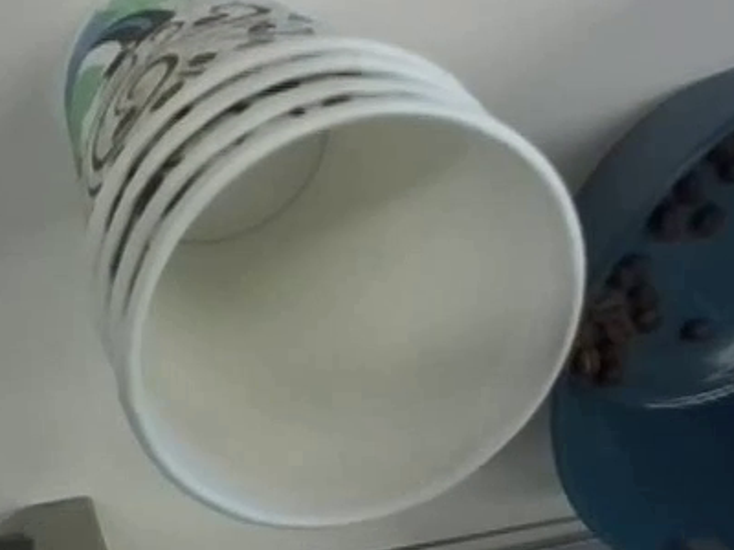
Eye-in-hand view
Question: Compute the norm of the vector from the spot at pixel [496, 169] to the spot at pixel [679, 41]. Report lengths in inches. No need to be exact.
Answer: 7

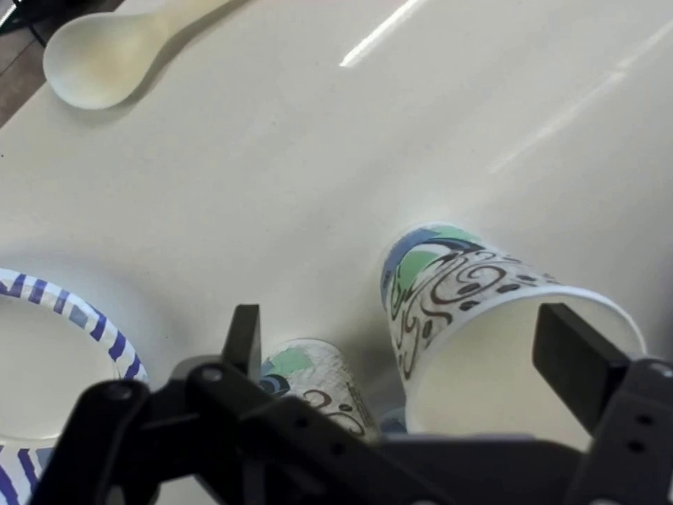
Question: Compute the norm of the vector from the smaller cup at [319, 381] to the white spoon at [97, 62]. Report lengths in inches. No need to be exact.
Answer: 7

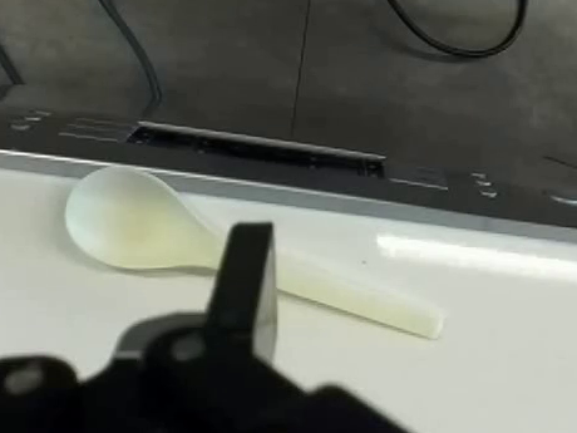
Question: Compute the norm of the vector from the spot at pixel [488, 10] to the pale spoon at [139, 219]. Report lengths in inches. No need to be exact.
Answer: 38

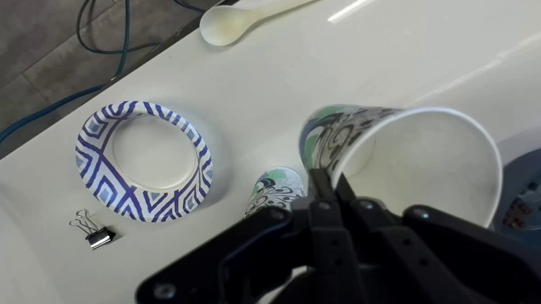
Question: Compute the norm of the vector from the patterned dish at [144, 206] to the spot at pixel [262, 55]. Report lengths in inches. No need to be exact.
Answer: 9

